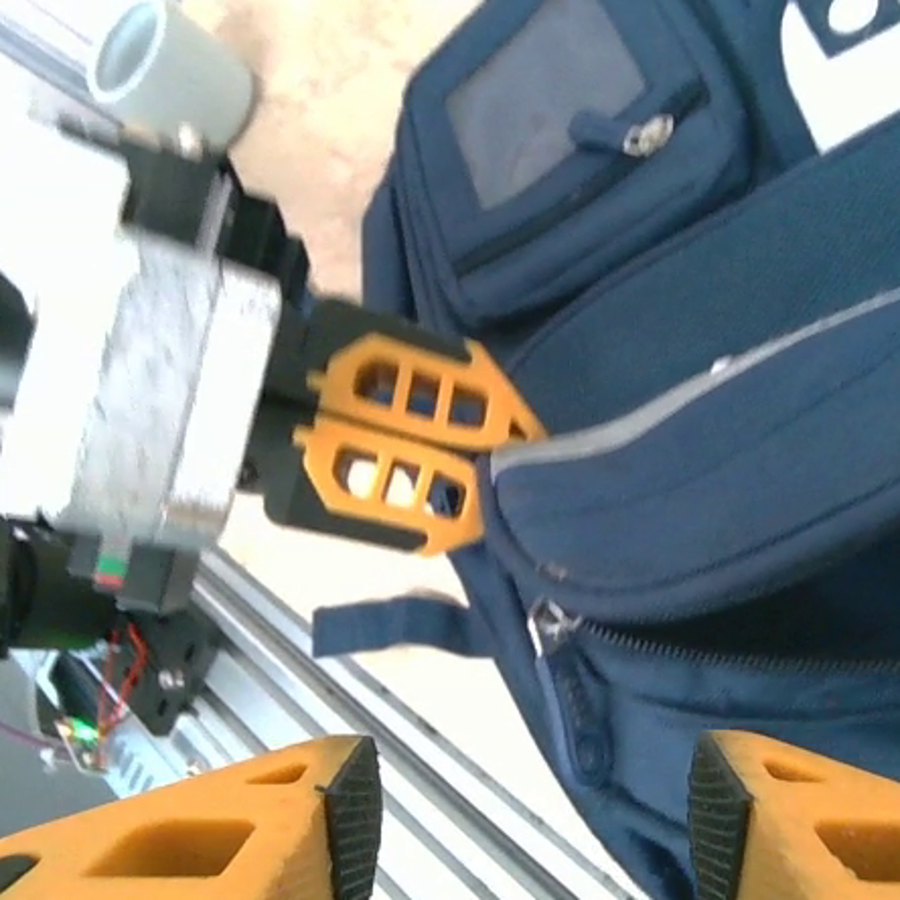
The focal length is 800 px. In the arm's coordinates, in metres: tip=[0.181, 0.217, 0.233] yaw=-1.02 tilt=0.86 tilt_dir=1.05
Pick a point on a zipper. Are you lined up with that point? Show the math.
Zipper: pixel (641, 140)
Where the gripper would land if it went straight down: (795, 740)
Offset right in the picture ≈ -0.032 m
Offset up in the picture ≈ 0.194 m
Picture right, in the arm's axes = (cos(yaw), sin(yaw)) = (cos(-1.02), sin(-1.02)) = (0.523, -0.852)
Picture up, in the arm's axes = (-sin(yaw), cos(yaw)) = (0.852, 0.523)
Move = offset right * picture right + offset up * picture up = -0.032 * (0.523, -0.852) + 0.194 * (0.852, 0.523) = (0.149, 0.129) m
Goal = tip + move = (0.181, 0.217) + (0.149, 0.129) = (0.330, 0.346) m
Distance to move = sqrt(0.149^2 + 0.129^2) = 0.197 m
Lined up (within 0.02 m)? 0.197 >= 0.02, so no
